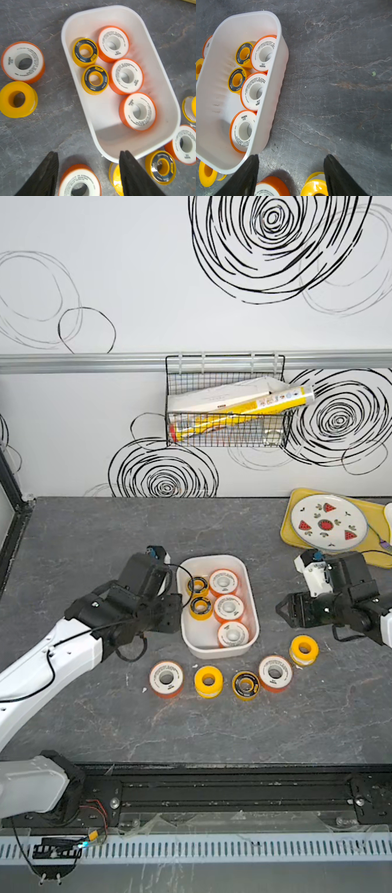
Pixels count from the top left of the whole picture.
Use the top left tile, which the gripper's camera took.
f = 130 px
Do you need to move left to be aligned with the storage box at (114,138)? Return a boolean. False
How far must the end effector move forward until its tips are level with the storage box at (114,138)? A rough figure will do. 12 cm
